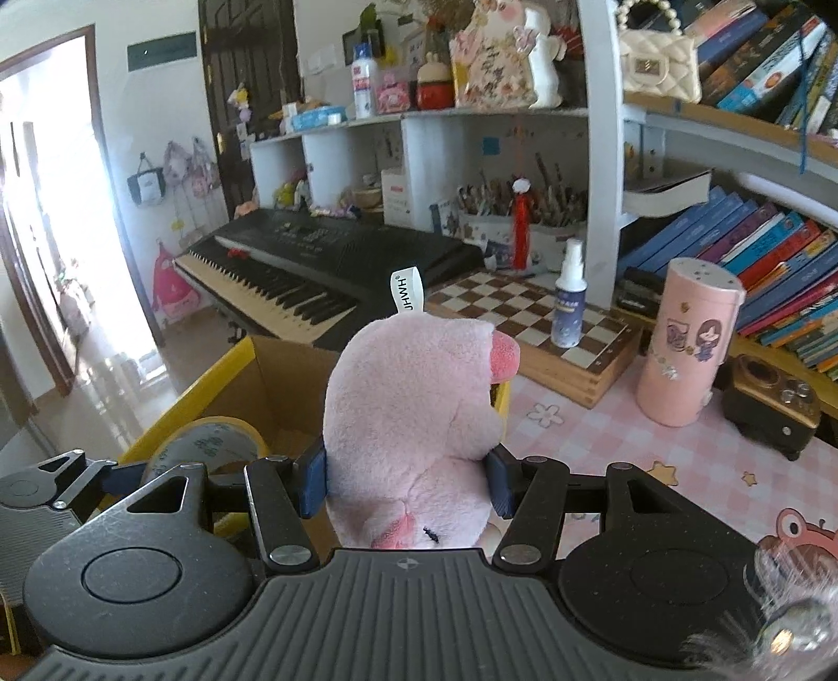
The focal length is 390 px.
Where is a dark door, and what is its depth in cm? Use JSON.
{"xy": [246, 95], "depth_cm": 147.6}
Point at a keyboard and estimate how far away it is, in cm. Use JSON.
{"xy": [315, 267], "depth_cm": 70.3}
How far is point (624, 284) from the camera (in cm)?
47.5
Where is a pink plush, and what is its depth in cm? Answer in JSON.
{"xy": [414, 414], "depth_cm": 11.4}
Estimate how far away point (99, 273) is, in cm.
220.6
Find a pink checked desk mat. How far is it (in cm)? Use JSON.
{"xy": [655, 446], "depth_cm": 32.4}
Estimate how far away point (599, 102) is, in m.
0.345
